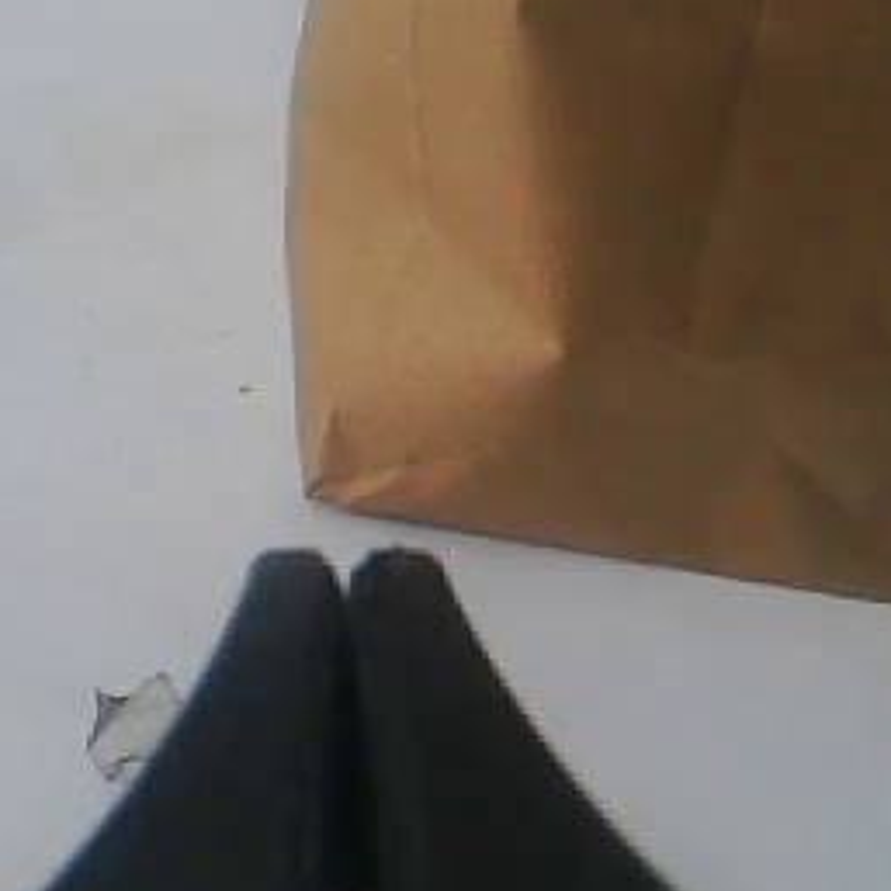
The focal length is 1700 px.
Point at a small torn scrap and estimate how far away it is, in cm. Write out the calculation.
Position in the image: (133, 722)
Edges: (91, 754), (167, 678)
Size in pixels = √((167 - 91)² + (754 - 678)²) = 107 px
Real size ≈ 2.1 cm
Distance = focal length · real size / size in pixels = 1700 · 2.1 / 107 = 33.4 cm
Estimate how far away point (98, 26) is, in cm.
58.7
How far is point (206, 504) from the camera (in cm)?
37.4
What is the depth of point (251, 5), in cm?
61.3
